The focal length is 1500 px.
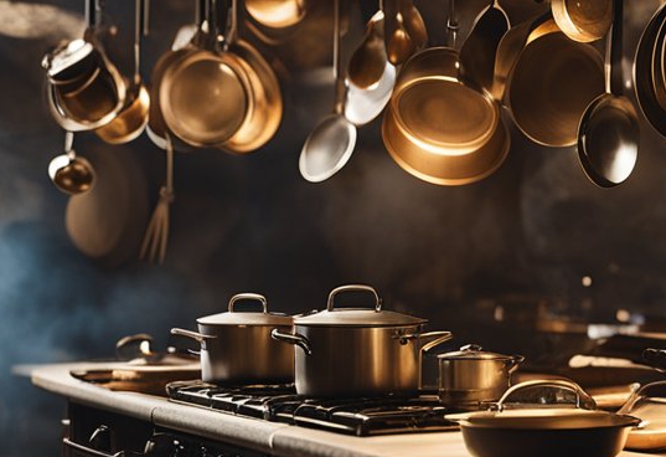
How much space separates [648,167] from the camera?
8.29 m

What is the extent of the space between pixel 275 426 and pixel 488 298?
18.5 feet

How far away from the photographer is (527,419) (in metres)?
2.77

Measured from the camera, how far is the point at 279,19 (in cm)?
503

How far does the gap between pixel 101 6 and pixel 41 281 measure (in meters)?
3.25

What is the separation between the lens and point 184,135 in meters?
4.94

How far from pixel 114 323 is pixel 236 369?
4276 mm

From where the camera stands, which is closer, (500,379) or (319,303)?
(500,379)

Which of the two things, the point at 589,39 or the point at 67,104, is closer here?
the point at 589,39

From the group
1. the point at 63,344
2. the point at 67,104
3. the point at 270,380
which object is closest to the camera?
the point at 270,380

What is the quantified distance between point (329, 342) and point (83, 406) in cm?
140

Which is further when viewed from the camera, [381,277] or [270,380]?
[381,277]

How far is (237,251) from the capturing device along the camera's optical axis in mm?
8688

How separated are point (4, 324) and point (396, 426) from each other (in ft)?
17.3

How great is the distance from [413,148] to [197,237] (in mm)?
4505

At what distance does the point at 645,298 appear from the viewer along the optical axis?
853cm

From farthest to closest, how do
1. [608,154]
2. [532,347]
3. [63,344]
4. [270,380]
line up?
[63,344]
[532,347]
[270,380]
[608,154]

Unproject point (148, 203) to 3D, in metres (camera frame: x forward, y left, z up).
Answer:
(8.41, 1.01, 0.14)

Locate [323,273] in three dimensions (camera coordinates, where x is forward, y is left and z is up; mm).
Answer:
(8929, 57, -268)

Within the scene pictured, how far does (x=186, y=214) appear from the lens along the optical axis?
28.0ft

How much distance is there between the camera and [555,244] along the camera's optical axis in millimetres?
8981

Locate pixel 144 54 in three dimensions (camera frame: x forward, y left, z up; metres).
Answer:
(8.13, 1.00, 0.93)

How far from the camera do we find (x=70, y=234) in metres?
8.27
